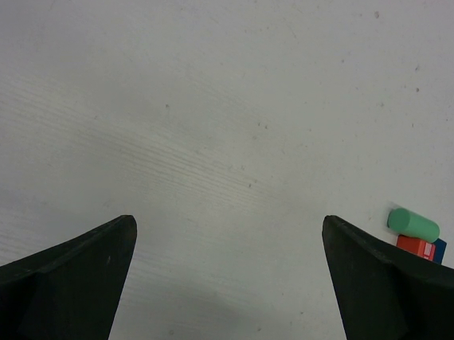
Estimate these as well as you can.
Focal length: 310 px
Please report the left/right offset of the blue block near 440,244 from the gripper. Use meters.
Probably 0.27 meters right.

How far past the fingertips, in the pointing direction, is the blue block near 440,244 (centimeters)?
About 13 centimeters along the axis.

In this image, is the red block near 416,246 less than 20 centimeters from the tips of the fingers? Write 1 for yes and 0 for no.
0

